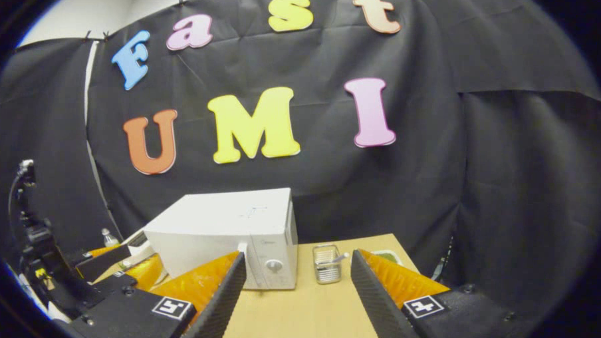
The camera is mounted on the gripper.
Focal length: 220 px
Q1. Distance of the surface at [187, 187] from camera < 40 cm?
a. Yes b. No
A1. b.

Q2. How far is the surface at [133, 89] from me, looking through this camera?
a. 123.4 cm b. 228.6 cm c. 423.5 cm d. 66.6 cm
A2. d.

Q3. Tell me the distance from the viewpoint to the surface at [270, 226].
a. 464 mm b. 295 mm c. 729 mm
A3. a.

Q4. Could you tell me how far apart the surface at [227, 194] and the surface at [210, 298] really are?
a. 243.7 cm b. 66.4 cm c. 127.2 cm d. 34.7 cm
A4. b.

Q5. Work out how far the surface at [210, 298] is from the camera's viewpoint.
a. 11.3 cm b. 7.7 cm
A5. b.

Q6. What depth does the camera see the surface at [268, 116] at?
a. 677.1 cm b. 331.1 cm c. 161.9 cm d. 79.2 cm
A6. d.

